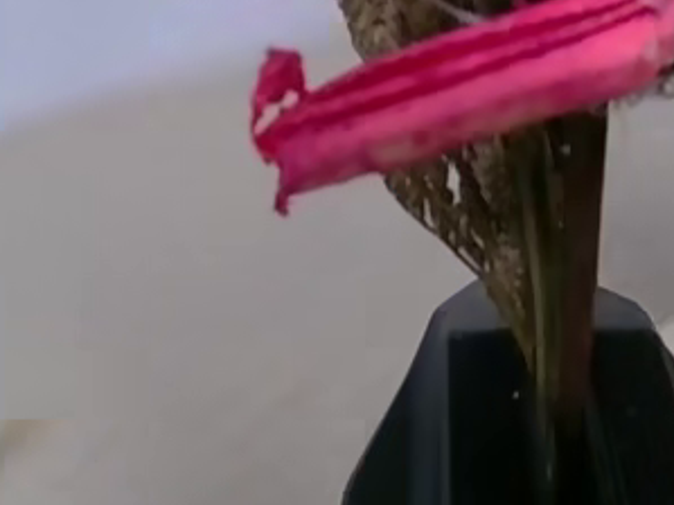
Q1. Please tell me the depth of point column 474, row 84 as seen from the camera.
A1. 2.3 inches.

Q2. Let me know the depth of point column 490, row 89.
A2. 2.3 inches.

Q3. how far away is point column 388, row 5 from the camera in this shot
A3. 2.9 inches.

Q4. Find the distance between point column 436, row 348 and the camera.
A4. 3.0 inches.

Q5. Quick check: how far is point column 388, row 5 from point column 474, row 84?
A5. 0.7 inches.

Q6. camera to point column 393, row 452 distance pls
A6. 2.7 inches.

